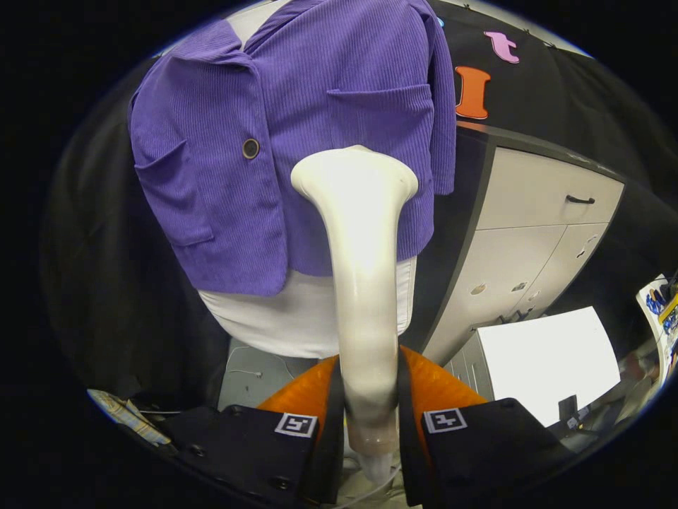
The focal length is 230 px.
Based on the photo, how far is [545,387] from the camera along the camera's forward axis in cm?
32.0

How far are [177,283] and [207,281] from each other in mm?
809

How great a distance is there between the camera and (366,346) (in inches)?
4.29

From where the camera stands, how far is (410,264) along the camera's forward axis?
0.287 m

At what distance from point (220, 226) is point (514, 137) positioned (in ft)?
1.356

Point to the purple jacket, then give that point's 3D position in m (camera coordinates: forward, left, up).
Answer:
(296, 141), at (0.198, 0.045, 0.125)

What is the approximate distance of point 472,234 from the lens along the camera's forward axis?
0.999ft

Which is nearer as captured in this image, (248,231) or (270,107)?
(270,107)

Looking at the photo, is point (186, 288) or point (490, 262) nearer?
point (490, 262)

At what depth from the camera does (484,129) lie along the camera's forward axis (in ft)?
0.815

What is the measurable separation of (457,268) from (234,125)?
1.292 feet

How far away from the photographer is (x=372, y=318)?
11.4 centimetres

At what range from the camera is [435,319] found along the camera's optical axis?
46.8 centimetres

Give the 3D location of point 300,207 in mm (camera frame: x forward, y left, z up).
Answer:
(233, 41, 55)

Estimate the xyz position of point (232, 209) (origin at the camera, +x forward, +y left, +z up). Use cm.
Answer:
(23.6, 12.0, 5.7)

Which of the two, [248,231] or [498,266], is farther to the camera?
[498,266]

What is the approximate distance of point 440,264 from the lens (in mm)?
388

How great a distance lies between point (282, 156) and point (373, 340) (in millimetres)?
199
